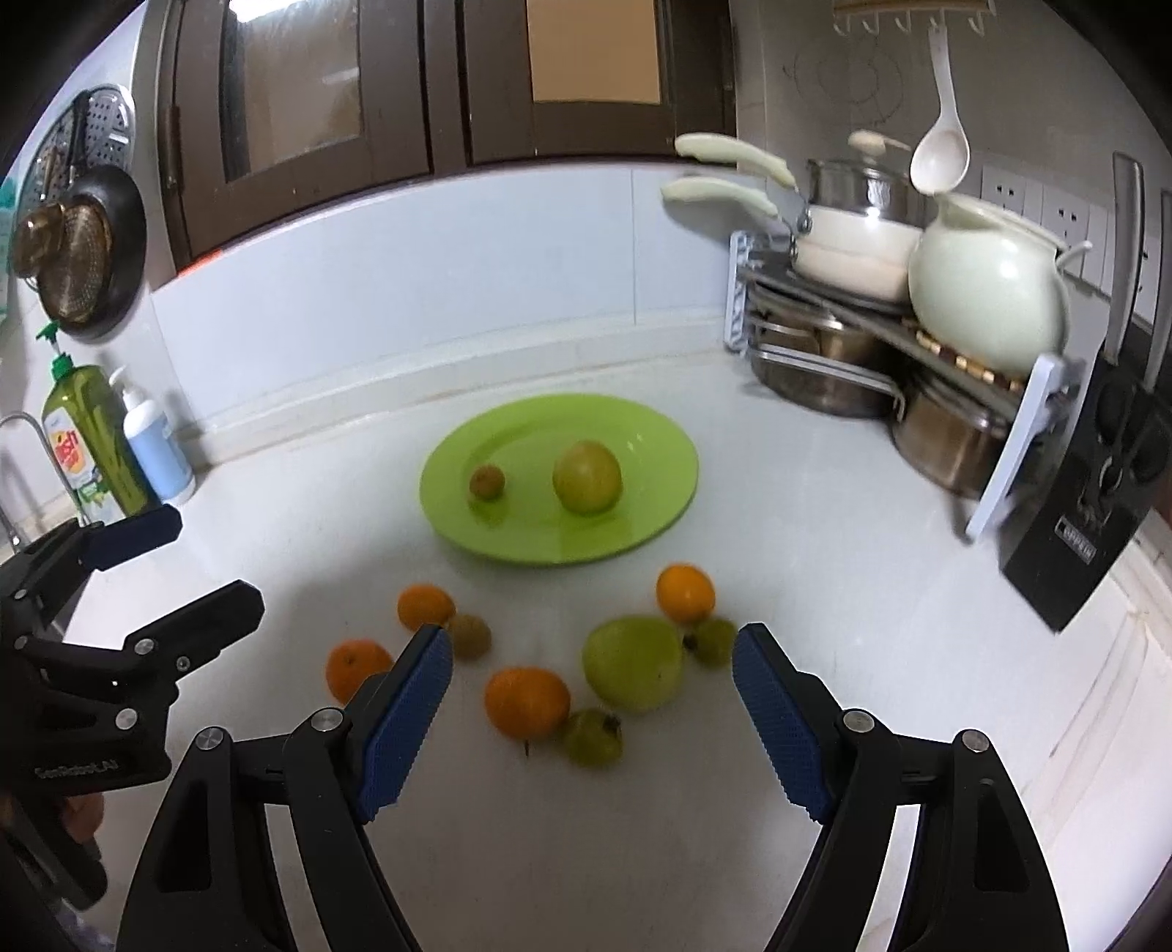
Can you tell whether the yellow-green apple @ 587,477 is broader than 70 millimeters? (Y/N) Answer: N
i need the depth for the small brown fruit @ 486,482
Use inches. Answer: 13.0
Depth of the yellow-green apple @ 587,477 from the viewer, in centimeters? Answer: 30.5
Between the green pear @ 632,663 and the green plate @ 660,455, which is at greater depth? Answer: green plate
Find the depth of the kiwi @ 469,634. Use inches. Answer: 9.1
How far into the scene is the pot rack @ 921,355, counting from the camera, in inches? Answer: 11.0
